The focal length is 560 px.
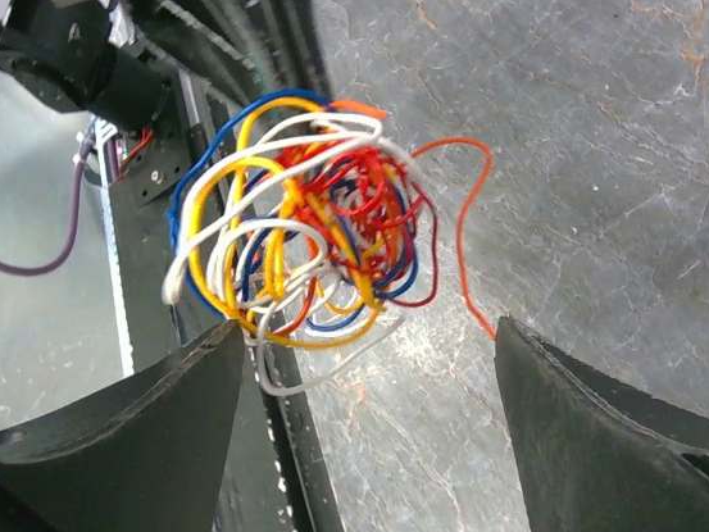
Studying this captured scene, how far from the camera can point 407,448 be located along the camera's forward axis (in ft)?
1.067

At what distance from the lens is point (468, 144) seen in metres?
0.354

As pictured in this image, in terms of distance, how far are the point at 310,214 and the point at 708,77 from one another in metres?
0.264

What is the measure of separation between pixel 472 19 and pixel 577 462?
355mm

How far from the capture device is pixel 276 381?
0.385 meters

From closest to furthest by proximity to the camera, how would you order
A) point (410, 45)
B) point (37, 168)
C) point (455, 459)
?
1. point (455, 459)
2. point (410, 45)
3. point (37, 168)

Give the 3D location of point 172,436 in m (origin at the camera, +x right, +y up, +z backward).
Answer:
(-0.032, -0.030, -0.097)

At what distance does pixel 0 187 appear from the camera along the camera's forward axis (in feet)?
2.100

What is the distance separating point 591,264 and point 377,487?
17.9 cm

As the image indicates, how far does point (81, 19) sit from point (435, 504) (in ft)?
1.390

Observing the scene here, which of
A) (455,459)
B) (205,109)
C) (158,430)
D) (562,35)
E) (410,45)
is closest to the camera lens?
(158,430)

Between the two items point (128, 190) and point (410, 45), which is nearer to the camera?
point (410, 45)

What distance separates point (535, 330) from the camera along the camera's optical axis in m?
0.305

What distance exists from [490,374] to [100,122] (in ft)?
1.548

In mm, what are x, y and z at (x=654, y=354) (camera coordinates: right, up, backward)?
(151, -44, -272)

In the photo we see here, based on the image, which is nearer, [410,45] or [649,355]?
[649,355]

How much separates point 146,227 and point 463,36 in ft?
0.997

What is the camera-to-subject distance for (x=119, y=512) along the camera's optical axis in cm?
7.8

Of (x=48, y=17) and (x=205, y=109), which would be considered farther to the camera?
(x=205, y=109)

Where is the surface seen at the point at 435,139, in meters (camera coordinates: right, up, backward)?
(0.054, 0.085, -0.369)

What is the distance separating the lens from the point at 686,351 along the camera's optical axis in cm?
26.6

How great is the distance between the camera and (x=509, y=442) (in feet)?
0.974

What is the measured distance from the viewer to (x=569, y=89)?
0.329 metres
